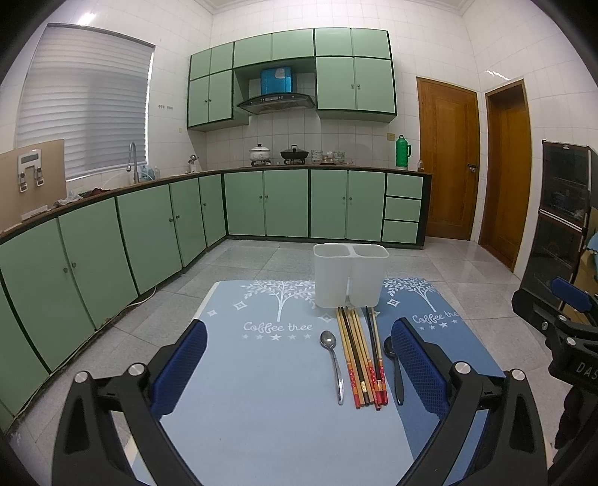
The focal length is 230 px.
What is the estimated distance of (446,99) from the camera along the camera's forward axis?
1874 millimetres

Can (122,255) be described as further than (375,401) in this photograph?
Yes

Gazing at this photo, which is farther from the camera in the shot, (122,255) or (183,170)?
(183,170)

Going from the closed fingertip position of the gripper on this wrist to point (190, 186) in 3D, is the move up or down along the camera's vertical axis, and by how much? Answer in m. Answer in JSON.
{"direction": "up", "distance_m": 0.618}

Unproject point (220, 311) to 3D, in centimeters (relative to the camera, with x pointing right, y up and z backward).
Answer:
(-17.0, -12.4, -46.4)

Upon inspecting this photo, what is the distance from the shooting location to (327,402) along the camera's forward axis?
0.878ft

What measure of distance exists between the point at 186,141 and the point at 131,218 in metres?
1.593

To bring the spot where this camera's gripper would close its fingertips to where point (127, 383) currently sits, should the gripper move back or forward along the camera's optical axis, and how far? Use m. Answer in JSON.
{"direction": "back", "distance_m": 0.078}

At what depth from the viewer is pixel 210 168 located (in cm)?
280.9

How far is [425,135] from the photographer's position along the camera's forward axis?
84.37 inches

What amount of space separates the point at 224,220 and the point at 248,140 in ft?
3.574

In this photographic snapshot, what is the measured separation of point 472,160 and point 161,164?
11.916 ft

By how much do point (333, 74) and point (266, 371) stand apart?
243.5 centimetres

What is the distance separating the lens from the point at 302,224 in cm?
231.5

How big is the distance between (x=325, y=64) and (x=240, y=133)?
138.6 centimetres

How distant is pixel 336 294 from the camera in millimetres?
465

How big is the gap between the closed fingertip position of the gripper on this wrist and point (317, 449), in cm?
21.1

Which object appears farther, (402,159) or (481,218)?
(481,218)

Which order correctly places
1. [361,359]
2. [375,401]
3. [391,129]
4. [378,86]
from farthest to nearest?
[391,129] → [378,86] → [361,359] → [375,401]

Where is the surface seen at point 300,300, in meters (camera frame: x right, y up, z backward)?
(0.003, -0.102, -0.509)

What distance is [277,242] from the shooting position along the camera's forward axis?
7.791 feet

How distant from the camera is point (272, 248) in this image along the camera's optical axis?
7.296ft

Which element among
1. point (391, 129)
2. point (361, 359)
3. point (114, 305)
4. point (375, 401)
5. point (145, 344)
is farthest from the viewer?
point (391, 129)

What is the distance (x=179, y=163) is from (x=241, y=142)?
84.3 centimetres

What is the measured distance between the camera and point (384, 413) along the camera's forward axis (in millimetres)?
239

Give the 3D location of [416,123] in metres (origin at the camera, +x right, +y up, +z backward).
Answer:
(1.378, 1.539, -2.108)

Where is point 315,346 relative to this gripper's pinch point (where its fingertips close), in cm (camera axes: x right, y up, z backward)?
(2.8, -12.5, -24.3)
